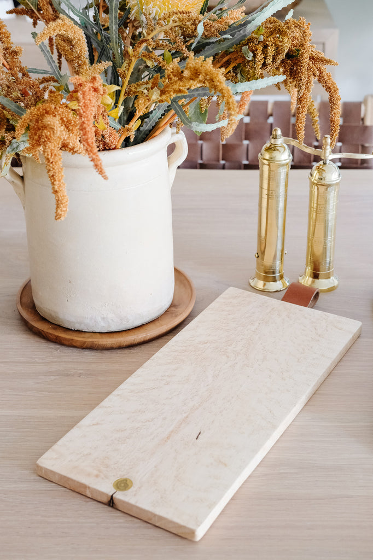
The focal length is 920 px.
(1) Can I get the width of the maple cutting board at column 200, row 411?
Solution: 0.18 m.
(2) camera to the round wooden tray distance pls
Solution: 1.24 m.
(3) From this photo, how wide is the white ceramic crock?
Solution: 0.20 m.
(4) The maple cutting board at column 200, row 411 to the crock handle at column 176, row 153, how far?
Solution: 0.38 m.
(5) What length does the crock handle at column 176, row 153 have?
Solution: 0.08 m.
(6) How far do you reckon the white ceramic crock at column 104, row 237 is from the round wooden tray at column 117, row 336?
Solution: 0.15 m.
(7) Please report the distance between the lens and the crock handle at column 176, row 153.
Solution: 1.27 m.
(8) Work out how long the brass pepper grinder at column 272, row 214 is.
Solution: 0.23 m.
